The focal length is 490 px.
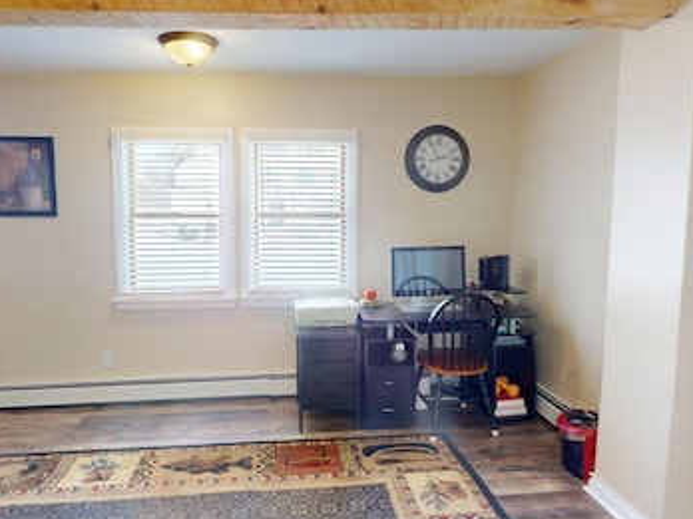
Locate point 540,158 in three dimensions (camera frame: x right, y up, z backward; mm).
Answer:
(1357, 725, -3578)

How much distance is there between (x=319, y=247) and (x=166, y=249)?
45.9 inches

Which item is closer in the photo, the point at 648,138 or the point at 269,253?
the point at 648,138

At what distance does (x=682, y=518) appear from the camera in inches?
86.7

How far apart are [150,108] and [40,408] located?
7.79 ft

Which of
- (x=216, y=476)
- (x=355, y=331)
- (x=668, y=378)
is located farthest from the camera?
(x=355, y=331)

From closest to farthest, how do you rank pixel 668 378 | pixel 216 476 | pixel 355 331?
pixel 668 378
pixel 216 476
pixel 355 331

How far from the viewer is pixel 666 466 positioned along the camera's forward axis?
7.12ft

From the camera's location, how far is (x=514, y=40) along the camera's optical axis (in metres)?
2.93

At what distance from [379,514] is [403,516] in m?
0.11

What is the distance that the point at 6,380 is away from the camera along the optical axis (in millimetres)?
3540

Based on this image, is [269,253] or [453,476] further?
[269,253]

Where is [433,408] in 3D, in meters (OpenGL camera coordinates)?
(0.61, -1.08, -3.65)

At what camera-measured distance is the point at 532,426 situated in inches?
135

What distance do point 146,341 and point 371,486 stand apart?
204cm

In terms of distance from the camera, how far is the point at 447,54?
315cm

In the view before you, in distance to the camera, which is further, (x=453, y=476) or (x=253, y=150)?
(x=253, y=150)

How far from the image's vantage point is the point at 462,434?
10.7 feet

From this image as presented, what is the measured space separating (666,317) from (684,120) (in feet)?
2.60

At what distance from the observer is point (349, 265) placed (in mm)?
3830

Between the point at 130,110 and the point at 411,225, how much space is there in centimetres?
227

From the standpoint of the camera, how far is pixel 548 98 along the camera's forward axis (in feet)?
11.3

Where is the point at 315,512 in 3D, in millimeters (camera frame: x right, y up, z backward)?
(-159, -1205, -2382)
